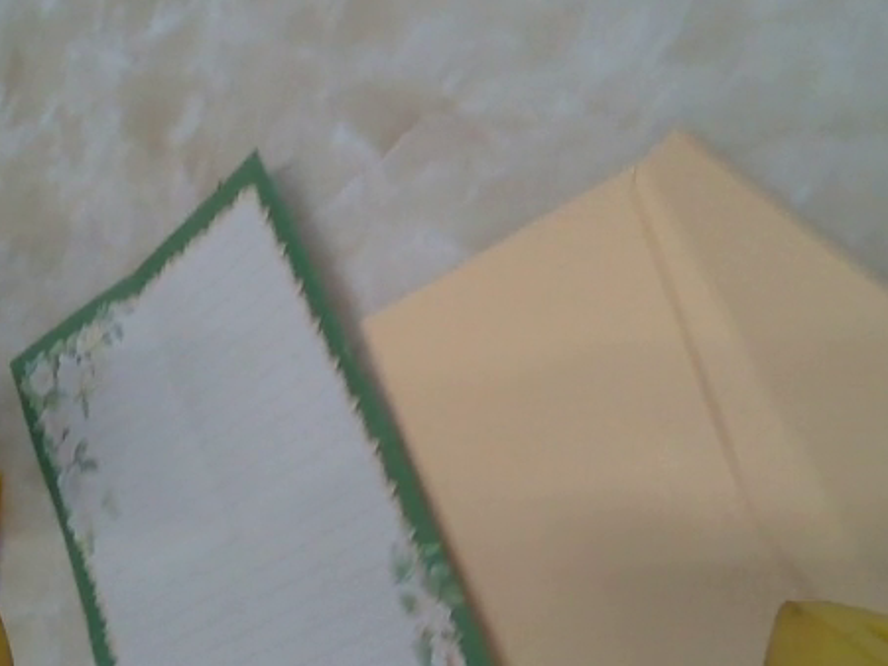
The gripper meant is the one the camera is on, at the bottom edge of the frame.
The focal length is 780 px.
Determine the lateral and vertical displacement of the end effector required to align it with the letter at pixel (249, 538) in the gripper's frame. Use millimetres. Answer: Left 51 mm / down 121 mm.
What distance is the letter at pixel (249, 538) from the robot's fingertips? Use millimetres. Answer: 211 mm.
